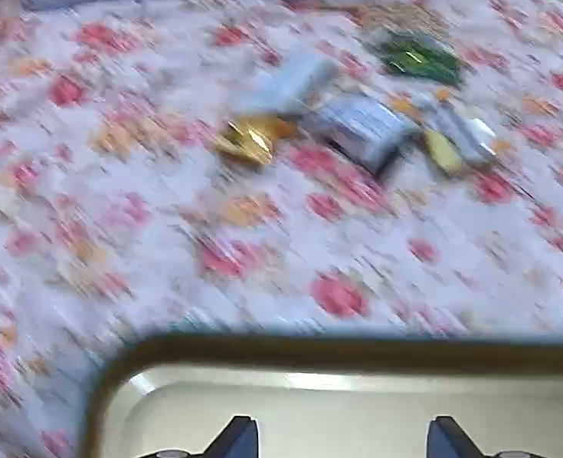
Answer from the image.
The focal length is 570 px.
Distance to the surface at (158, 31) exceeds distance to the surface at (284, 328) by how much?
0.151 m.
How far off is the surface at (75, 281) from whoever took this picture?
0.266 m.
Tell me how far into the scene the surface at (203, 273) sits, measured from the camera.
0.277 m.
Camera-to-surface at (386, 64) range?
0.396 m.
